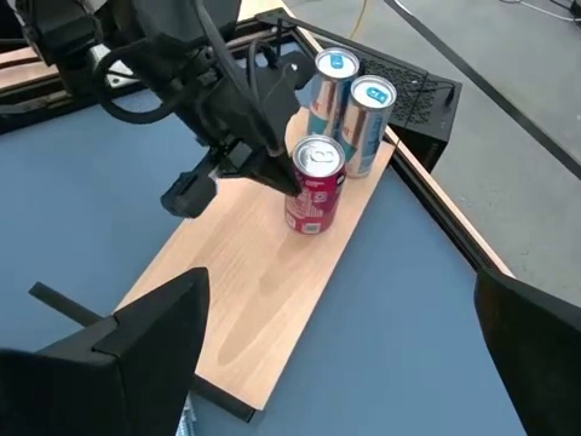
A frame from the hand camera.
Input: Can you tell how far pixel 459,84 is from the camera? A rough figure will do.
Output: 110 centimetres
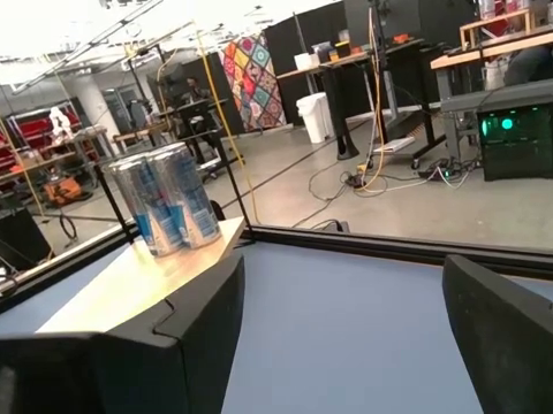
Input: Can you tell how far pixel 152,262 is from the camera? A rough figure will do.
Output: 54 centimetres
